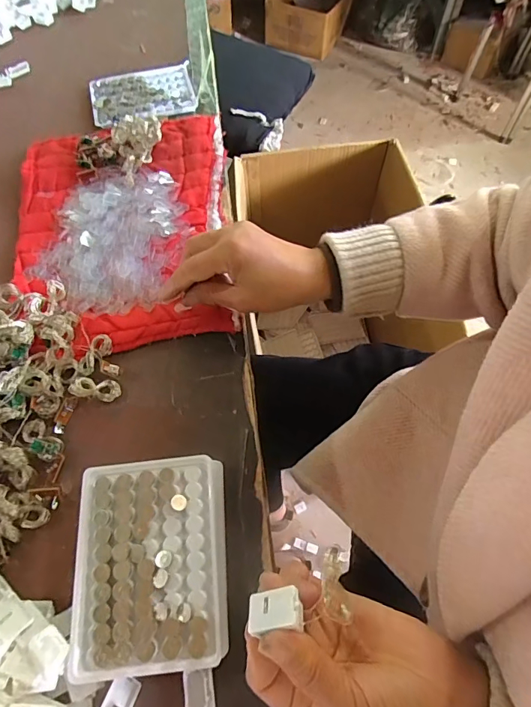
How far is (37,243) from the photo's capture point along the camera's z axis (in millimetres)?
440

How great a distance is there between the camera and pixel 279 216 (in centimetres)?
90.5

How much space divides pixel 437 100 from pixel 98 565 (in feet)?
6.31

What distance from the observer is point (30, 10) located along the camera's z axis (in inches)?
25.02

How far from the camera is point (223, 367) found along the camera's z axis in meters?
0.38

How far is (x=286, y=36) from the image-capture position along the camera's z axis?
1.72 metres

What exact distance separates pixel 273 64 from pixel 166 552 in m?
0.97

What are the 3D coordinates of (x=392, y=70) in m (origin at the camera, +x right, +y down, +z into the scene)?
(0.529, -1.182, 1.746)

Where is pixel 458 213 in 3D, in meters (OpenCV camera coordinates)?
(0.160, -0.117, 0.349)

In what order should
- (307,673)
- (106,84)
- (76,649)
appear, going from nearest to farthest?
(307,673) < (76,649) < (106,84)

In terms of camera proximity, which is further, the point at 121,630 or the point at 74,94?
the point at 74,94

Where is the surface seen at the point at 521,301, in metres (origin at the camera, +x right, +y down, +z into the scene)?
(0.134, -0.027, 0.220)

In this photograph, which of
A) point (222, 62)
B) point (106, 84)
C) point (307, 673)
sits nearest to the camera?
point (307, 673)

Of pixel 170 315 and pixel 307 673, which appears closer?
pixel 307 673

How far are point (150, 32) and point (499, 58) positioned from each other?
158.9cm

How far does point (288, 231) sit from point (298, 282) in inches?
24.59

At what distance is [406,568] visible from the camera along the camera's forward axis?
1.163 feet

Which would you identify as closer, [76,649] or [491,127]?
[76,649]

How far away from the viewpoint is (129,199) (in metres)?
0.46

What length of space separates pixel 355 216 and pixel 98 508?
0.81 meters

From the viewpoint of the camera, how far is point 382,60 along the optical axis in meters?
1.78

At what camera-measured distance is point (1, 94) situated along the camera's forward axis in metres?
0.57

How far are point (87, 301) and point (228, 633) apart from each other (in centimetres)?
30.7
